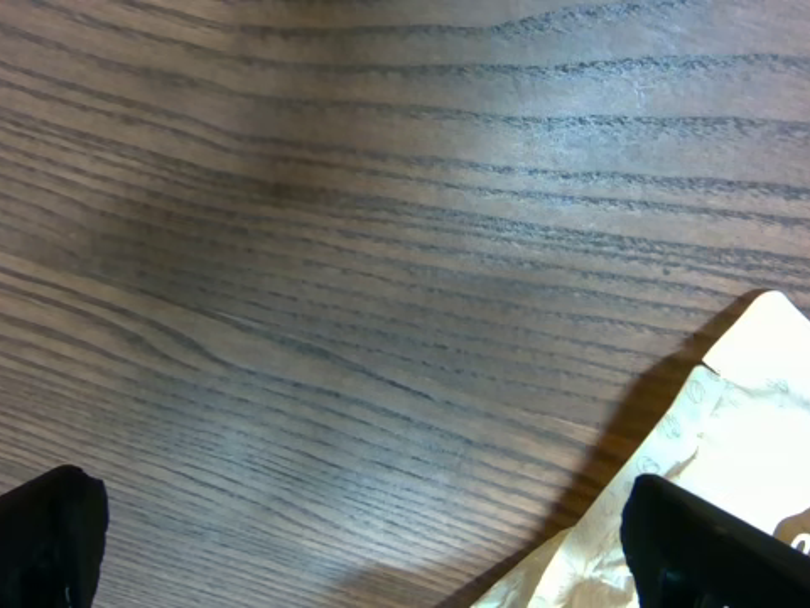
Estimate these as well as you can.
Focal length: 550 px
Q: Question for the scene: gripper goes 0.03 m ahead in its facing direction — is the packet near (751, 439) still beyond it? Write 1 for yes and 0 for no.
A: 1
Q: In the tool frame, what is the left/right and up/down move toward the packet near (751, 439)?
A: 11.5 cm right / 3.2 cm down
